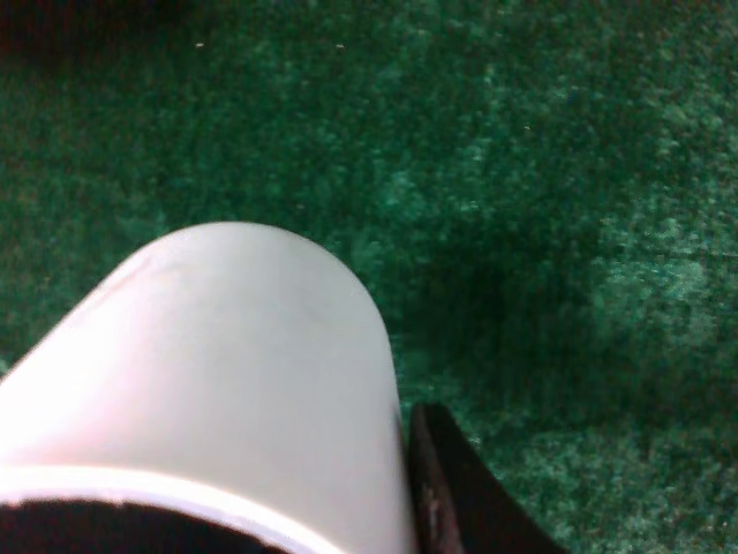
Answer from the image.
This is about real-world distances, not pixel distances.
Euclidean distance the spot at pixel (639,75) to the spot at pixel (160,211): 18.8 cm
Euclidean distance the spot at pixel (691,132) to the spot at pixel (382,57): 12.1 cm
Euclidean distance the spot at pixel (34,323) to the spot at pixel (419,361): 15.4 cm
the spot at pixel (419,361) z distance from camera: 29.1 cm
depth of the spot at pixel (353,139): 26.7 cm
